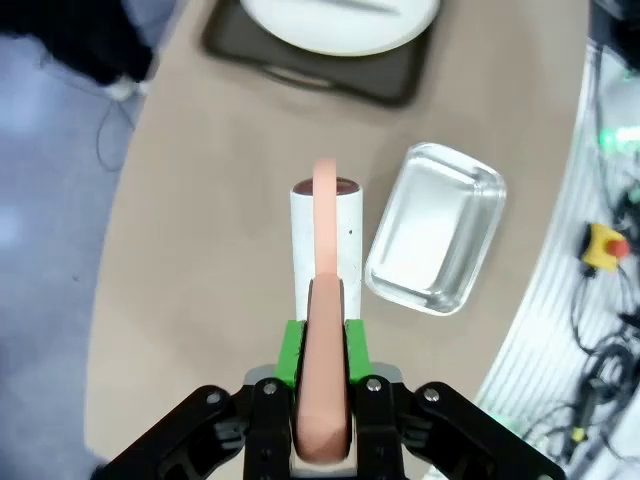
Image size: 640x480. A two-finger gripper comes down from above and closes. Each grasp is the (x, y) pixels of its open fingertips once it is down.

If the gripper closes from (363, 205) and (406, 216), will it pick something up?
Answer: Yes

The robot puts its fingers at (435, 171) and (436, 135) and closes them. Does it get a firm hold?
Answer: Yes

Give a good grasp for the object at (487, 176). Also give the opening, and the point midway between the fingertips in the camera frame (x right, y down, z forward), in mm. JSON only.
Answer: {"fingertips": [[457, 243], [489, 253]], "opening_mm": 47, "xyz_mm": [192, 3, 427]}

